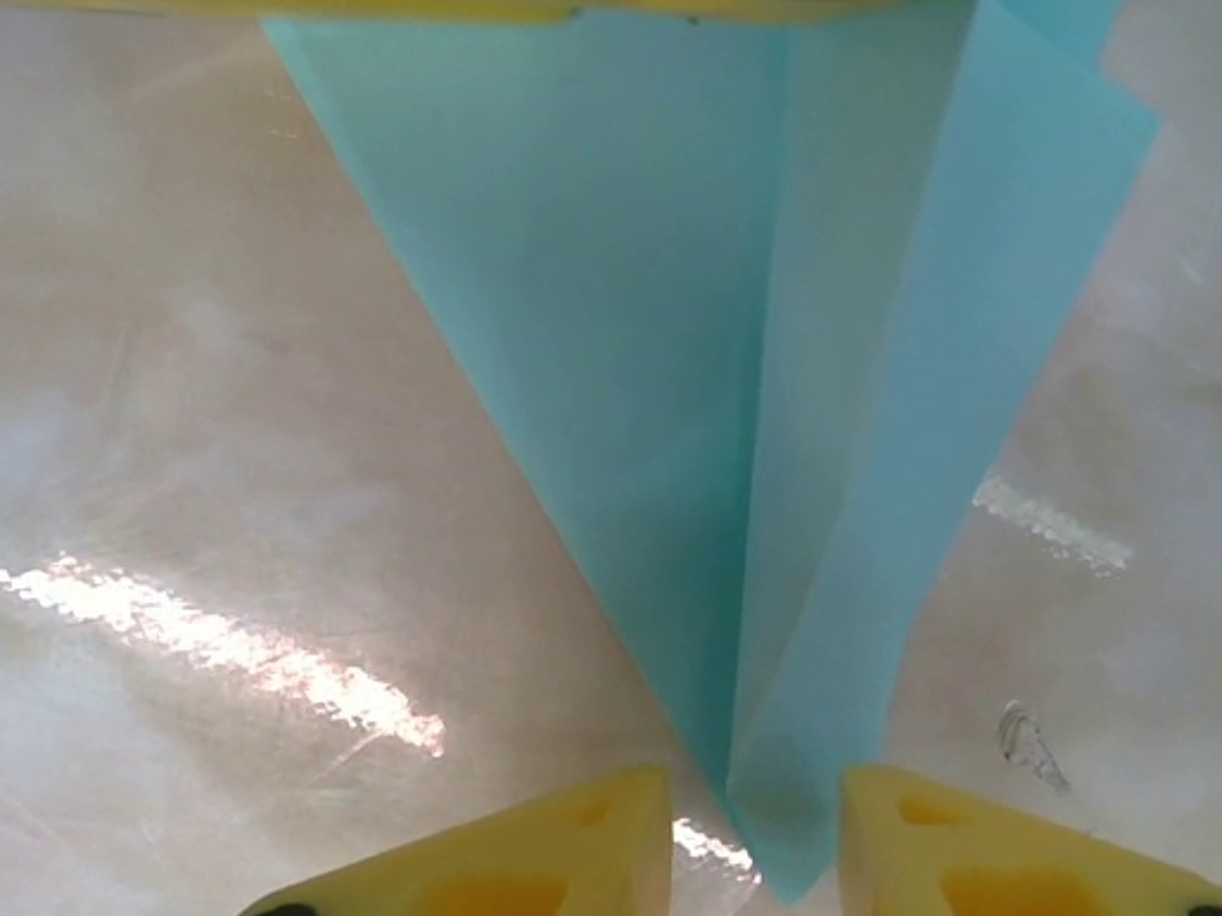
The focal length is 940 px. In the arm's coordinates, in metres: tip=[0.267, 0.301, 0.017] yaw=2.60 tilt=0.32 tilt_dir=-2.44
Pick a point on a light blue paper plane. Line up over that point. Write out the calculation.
Light blue paper plane: at (705, 352)
Spot straight below the gripper: (751, 771)
Error right in the image ~ -0.005 m
Error up in the image ~ 0.045 m
Image right, in the arm's axes = (cos(yaw), sin(yaw)) = (cos(2.60), sin(2.60)) = (-0.857, 0.516)
Image up, in the arm's axes = (-sin(yaw), cos(yaw)) = (-0.516, -0.857)
Move = error right * image right + error up * image up = -0.005 * (-0.857, 0.516) + 0.045 * (-0.516, -0.857) = (-0.019, -0.041) m
Target = tip + move = (0.267, 0.301) + (-0.019, -0.041) = (0.248, 0.260) m
Length of the move = sqrt((-0.019)**2 + (-0.041)**2) = 0.045 m
Lined up to begin with (within 0.02 m)? 0.045 >= 0.02, so no
